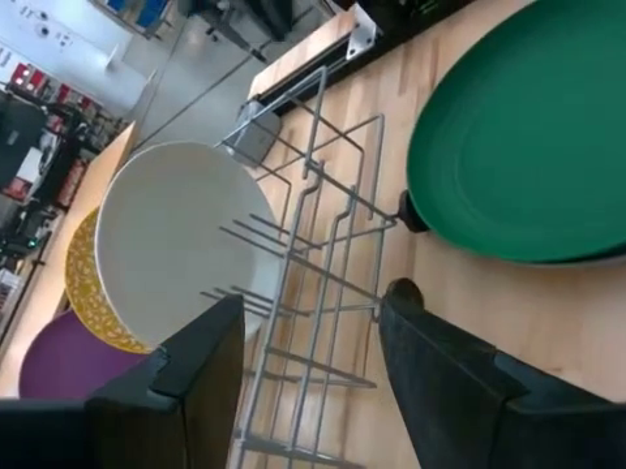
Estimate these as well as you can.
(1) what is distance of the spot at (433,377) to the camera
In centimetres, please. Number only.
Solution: 7.9
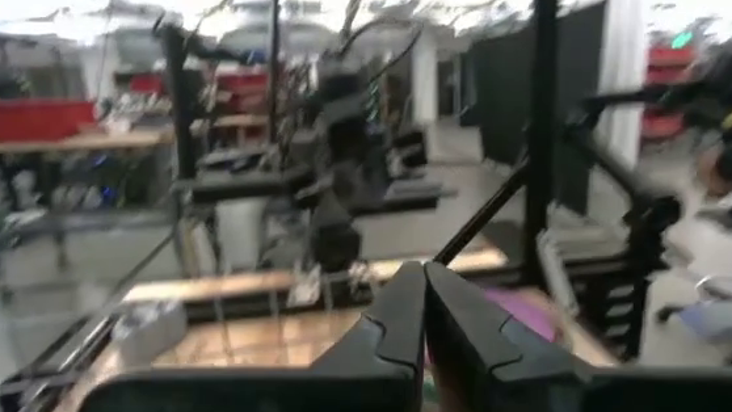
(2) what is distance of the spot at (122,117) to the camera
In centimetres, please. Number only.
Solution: 254.1
